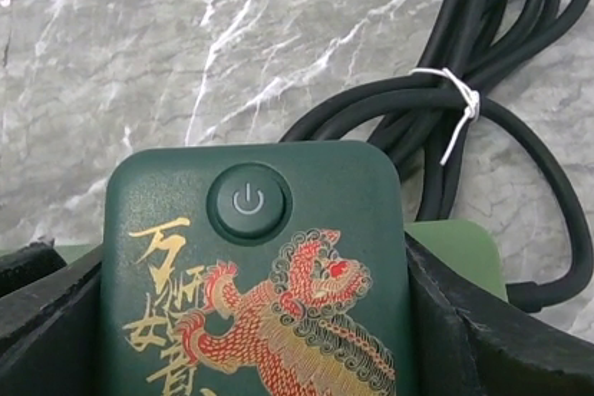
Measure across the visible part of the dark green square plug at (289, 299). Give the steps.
Physical size: about 5.2 cm
Opposite edges: (101, 303), (409, 298)
Size in pixels = sqrt((409 - 101)^2 + (303 - 298)^2) = 308 px
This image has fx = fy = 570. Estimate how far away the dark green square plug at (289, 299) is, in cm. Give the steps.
Distance = focal length * physical size / size in pixels = 570 * 5.2 / 308 = 9.6 cm
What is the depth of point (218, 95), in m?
0.224
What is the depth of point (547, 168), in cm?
21.0
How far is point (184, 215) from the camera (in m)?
0.097
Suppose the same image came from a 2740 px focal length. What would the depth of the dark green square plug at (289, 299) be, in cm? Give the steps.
Distance = focal length * physical size / size in pixels = 2740 * 5.2 / 308 = 46.3 cm
